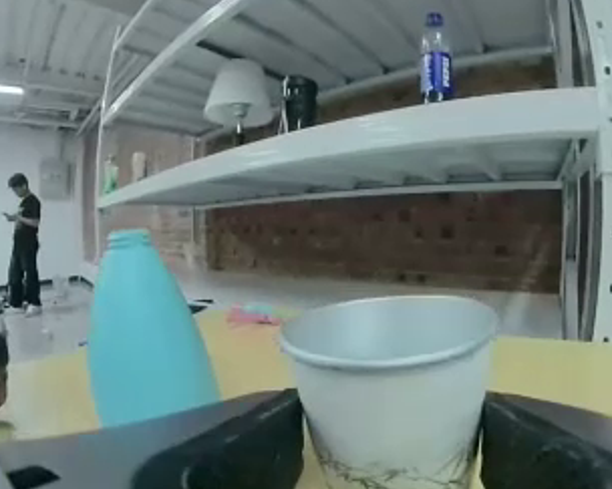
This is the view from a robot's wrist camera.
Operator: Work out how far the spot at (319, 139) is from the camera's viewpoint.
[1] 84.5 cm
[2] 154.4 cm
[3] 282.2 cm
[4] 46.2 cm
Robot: [4] 46.2 cm
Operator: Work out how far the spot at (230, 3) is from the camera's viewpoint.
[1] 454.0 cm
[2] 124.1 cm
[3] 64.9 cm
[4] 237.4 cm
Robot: [3] 64.9 cm
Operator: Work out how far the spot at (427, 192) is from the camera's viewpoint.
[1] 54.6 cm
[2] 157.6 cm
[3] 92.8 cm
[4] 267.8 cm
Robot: [3] 92.8 cm
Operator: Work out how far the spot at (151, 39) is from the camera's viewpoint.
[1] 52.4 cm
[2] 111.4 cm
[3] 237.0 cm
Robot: [2] 111.4 cm
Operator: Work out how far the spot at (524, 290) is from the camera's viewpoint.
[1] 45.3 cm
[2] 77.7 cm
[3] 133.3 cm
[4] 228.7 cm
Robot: [2] 77.7 cm
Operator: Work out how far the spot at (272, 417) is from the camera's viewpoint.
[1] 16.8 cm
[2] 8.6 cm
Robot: [2] 8.6 cm
